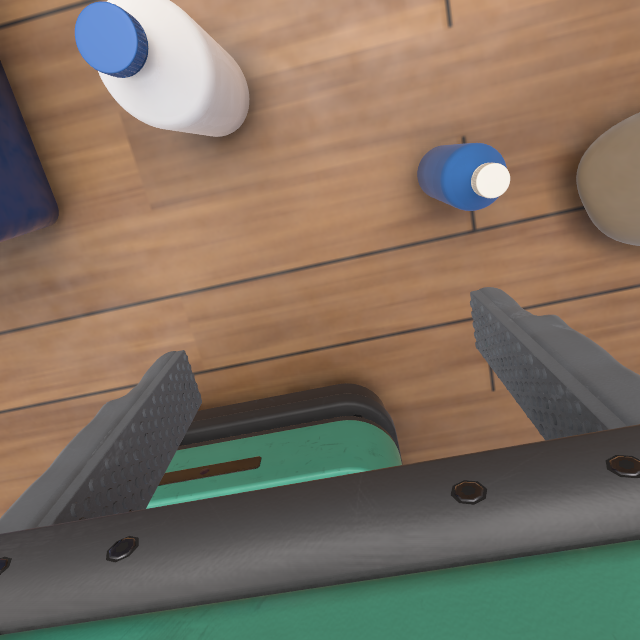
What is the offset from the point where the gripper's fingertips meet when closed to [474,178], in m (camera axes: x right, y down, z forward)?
(0.143, -0.146, 0.265)

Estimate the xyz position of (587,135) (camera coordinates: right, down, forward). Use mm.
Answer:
(356, -245, 631)

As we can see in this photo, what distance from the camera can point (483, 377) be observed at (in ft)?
2.464

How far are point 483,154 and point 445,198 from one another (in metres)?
0.059

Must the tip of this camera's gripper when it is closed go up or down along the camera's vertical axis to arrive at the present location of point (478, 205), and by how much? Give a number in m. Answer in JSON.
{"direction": "up", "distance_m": 0.132}

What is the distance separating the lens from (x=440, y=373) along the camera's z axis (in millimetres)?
751

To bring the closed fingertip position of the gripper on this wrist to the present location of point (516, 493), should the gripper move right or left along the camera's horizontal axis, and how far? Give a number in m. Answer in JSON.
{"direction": "right", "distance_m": 0.022}

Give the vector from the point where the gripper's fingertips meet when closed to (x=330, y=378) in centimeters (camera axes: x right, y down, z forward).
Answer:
(1.3, 8.2, 57.3)

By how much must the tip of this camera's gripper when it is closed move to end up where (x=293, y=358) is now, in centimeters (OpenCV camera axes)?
(-4.6, 4.9, 56.3)

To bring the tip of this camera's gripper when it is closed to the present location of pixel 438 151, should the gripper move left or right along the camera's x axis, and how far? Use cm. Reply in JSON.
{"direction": "right", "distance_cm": 13.9}

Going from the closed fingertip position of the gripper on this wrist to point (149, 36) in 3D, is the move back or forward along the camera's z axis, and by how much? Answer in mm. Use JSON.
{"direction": "forward", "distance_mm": 192}

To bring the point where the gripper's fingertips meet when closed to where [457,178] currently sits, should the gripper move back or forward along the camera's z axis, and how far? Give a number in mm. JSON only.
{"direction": "forward", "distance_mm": 299}

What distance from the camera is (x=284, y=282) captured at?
2.323 ft

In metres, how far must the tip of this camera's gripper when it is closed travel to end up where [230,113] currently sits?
0.443

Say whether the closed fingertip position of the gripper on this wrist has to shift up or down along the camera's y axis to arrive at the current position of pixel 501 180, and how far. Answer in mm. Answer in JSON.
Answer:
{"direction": "up", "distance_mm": 142}

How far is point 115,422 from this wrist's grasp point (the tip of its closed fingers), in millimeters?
82

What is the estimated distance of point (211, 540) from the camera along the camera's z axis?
6.7cm

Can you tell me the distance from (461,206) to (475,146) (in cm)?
6.1

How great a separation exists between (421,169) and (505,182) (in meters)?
0.191

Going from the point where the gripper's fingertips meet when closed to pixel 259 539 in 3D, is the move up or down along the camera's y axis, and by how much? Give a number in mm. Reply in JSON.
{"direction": "down", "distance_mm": 19}
